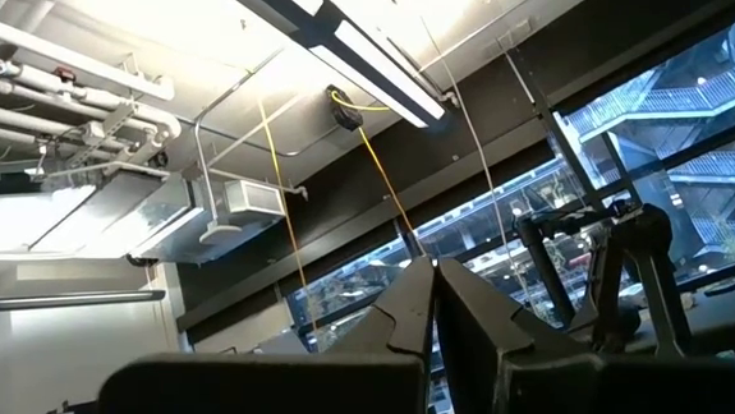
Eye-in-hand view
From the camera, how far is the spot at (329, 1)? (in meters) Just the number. 1.42
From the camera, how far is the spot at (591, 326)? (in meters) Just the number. 0.59
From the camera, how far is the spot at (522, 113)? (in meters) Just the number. 2.82
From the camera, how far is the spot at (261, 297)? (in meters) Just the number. 3.82
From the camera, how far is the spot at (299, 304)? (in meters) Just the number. 3.72
